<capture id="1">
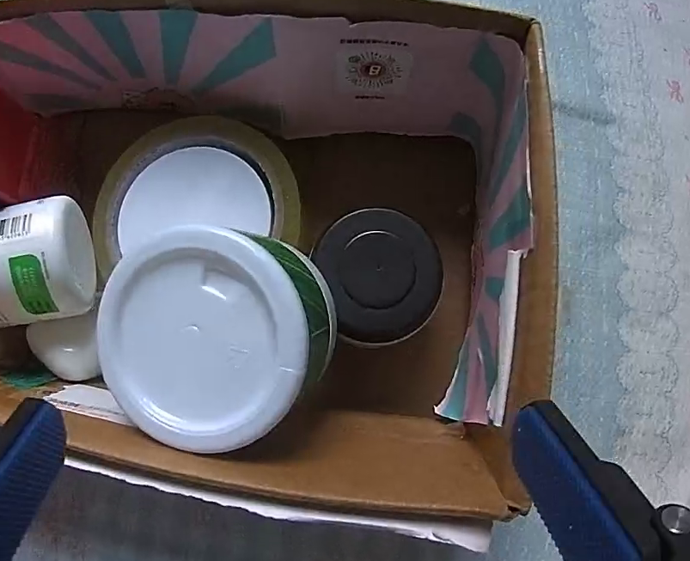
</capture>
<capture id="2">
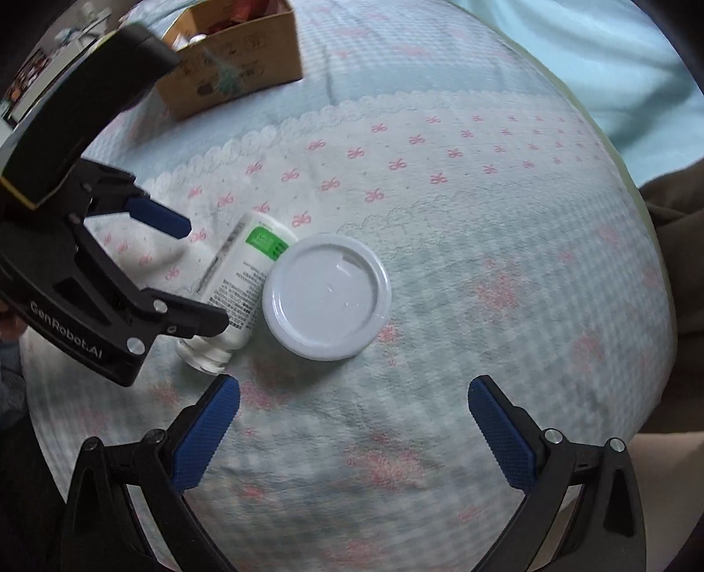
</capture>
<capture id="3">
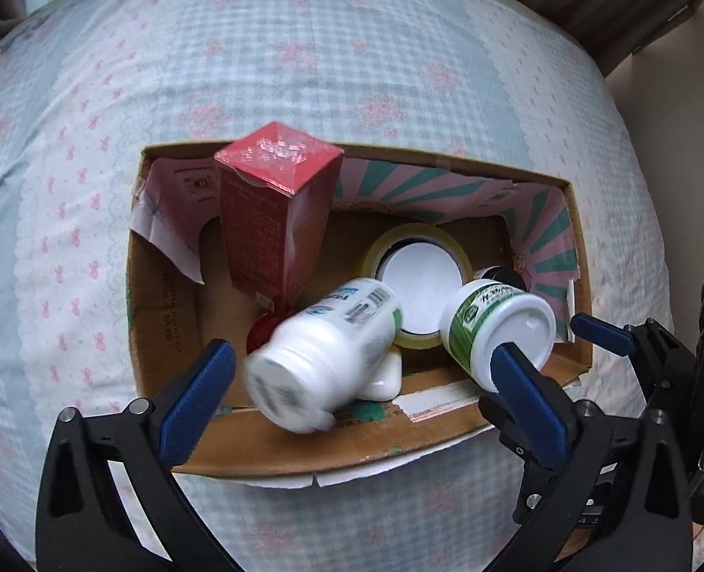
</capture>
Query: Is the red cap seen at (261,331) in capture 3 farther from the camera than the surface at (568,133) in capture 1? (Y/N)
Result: N
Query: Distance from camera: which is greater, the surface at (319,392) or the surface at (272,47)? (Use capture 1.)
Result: surface at (319,392)
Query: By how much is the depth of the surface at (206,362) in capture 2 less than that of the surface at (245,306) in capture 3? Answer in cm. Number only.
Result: 7.3
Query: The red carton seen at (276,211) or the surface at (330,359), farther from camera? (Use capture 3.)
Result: surface at (330,359)
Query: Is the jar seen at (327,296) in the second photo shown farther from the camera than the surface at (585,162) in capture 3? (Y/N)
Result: N
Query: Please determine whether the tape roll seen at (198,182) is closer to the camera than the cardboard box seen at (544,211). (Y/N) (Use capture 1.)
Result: N
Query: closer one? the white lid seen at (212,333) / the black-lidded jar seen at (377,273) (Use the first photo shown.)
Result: white lid
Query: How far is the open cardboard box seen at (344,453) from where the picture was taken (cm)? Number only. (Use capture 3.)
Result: 14.6
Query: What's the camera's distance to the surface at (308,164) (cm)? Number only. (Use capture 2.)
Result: 21.0
